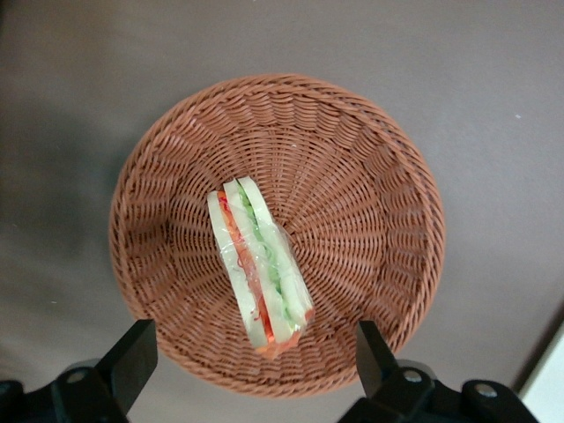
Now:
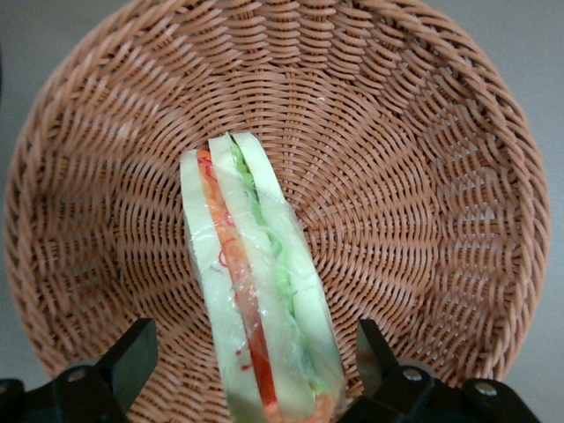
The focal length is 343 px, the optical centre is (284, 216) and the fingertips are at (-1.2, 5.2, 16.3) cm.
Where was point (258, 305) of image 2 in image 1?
[260, 287]
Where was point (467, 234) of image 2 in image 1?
[400, 226]
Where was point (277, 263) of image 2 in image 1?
[269, 263]
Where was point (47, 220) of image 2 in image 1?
[133, 246]
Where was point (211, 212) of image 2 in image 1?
[230, 235]
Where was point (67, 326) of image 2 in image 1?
[153, 307]
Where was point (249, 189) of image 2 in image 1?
[251, 218]
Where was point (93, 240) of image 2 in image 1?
[159, 253]
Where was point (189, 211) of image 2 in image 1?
[217, 234]
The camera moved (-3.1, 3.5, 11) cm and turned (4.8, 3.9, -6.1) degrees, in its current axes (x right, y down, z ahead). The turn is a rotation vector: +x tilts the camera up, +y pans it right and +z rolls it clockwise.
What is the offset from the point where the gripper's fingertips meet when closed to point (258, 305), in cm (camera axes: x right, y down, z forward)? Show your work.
Same point in image 1: (260, 287)
Lens distortion: small
Without the rotation = (260, 287) rotated by (-4.8, -3.9, 6.1) degrees = (226, 314)
Shift in x = 226 - 258 = -32 px
Pixels from centre = 226 - 284 = -58 px
Depth = (focal length × move right - pixels from centre × move ahead) / shift = (343 × (-3.1) - (-58) × 11) / (-32) = (-1063.3 - (-638)) / (-32) = -425.3 / (-32) = 13.3 cm
Right of the camera = (x - centre x) × depth / focal length = (258 - 284) × 13.3 / 343 = -1.0 cm
Down from the camera = (y - centre y) × depth / focal length = (305 - 216) × 13.3 / 343 = 3.5 cm
From the fingertips = (right, down, depth) - fingertips = (-1.0, 3.5, 13.3) - (-1.2, 5.2, 16.3) = (0.2, -1.7, -3.0) cm
Between the fingers? no
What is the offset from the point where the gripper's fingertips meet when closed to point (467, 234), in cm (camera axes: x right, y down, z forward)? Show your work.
Same point in image 1: (400, 226)
Lens distortion: small
Without the rotation = (400, 226) rotated by (-4.8, -3.9, 6.1) degrees = (372, 265)
Shift in x = 372 - 467 = -95 px
Pixels from centre = 372 - 284 = 88 px
Depth = (focal length × move right - pixels from centre × move ahead) / shift = (343 × (-3.1) - 88 × 11) / (-95) = (-1063.3 - 968) / (-95) = -2031.3 / (-95) = 21.4 cm
Right of the camera = (x - centre x) × depth / focal length = (467 - 284) × 21.4 / 343 = 11.4 cm
Down from the camera = (y - centre y) × depth / focal length = (234 - 216) × 21.4 / 343 = 1.1 cm
From the fingertips = (right, down, depth) - fingertips = (11.4, 1.1, 21.4) - (-1.2, 5.2, 16.3) = (12.6, -4.1, 5.1) cm
Between the fingers? no
